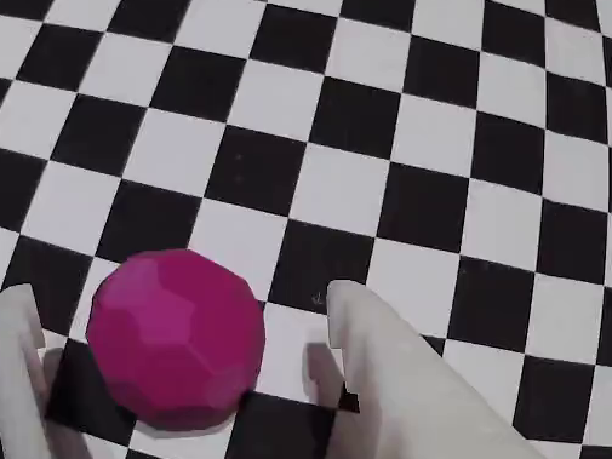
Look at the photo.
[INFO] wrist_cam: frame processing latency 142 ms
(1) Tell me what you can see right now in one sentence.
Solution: I can see a many-sided, deep pink ball on a black-and-white checked surface, with my pale gripper fingers at the lower edge of the view.
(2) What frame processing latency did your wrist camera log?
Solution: The logged frame processing latency was 142 ms.
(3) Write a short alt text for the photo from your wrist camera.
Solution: A faceted magenta ball sits on a black-and-white checkered surface near two white gripper fingers.
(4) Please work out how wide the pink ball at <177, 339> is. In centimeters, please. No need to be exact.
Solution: 3 cm
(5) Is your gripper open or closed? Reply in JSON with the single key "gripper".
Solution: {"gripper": "open"}
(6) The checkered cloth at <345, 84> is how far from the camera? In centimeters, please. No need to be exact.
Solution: 17 cm
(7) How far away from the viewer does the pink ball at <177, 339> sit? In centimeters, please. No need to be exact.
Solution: 11 cm
